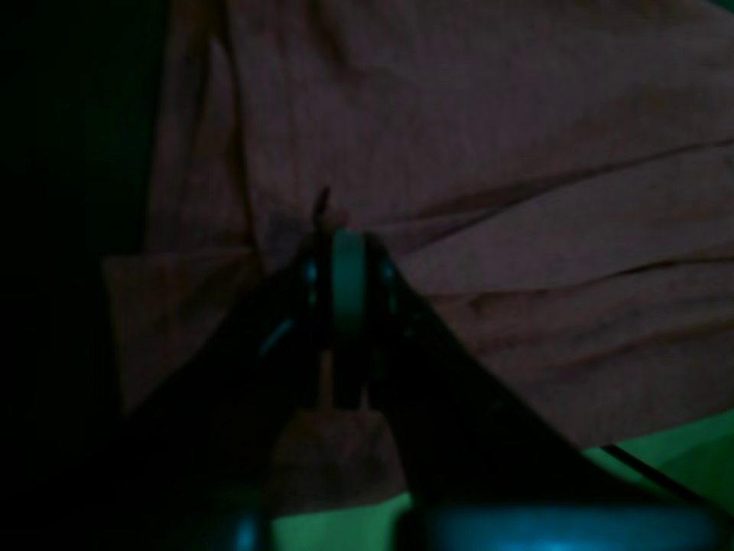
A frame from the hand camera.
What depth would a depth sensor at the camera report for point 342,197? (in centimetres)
Around 14.2 cm.
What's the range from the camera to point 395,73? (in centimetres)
Around 14.2 cm.
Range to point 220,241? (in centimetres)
Around 12.8 cm.
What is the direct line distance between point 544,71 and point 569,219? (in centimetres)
Around 6.0 cm.
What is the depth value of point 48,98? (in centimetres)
Around 10.6 cm.
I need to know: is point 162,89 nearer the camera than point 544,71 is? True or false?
True.
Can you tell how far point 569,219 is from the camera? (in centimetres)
Around 18.1 cm.
